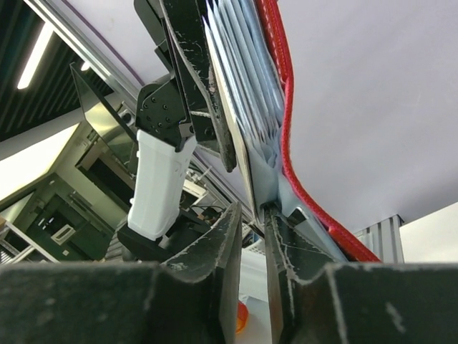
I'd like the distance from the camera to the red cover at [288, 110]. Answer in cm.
12.3
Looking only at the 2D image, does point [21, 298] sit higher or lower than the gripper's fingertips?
lower
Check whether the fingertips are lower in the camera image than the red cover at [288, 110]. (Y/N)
Y
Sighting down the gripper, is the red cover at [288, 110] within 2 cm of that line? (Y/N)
N
